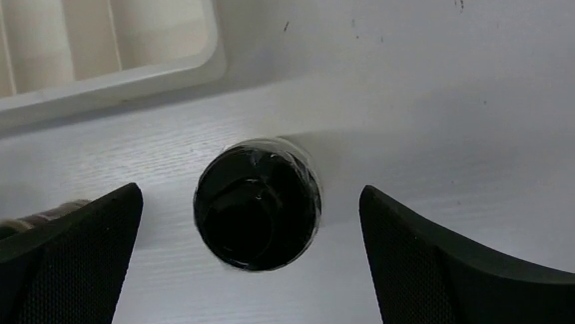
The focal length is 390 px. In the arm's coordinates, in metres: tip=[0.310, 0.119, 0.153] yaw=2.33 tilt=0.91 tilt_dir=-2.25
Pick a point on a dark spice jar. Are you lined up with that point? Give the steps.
Dark spice jar: at (257, 199)
Going straight down, the gripper lands at: (251, 193)
Offset right in the image ≈ 0.002 m
Offset up in the image ≈ -0.002 m
Image right, in the arm's axes = (cos(yaw), sin(yaw)) = (cos(2.33), sin(2.33)) = (-0.688, 0.725)
Image up, in the arm's axes = (-sin(yaw), cos(yaw)) = (-0.725, -0.688)
Move = offset right × image right + offset up × image up = 0.002 × (-0.688, 0.725) + (-0.002) × (-0.725, -0.688) = (0.000, 0.003) m
Target = tip + move = (0.310, 0.119) + (0.000, 0.003) = (0.310, 0.122) m
Length of the move = √(0.000² + 0.003²) = 0.003 m
Lined up (within 0.02 m)? 0.003 < 0.02, so yes
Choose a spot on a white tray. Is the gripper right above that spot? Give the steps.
White tray: at (74, 9)
Going straight down, the gripper lands at: (251, 193)
Offset right in the image ≈ -0.121 m
Offset up in the image ≈ 0.102 m
Image right, in the arm's axes = (cos(yaw), sin(yaw)) = (cos(2.33), sin(2.33)) = (-0.688, 0.725)
Image up, in the arm's axes = (-sin(yaw), cos(yaw)) = (-0.725, -0.688)
Move = offset right × image right + offset up × image up = -0.121 × (-0.688, 0.725) + 0.102 × (-0.725, -0.688) = (0.009, -0.158) m
Target = tip + move = (0.310, 0.119) + (0.009, -0.158) = (0.319, -0.039) m
Length of the move = √(0.009² + (-0.158)²) = 0.158 m
Lined up (within 0.02 m)? 0.158 ≥ 0.02, so no
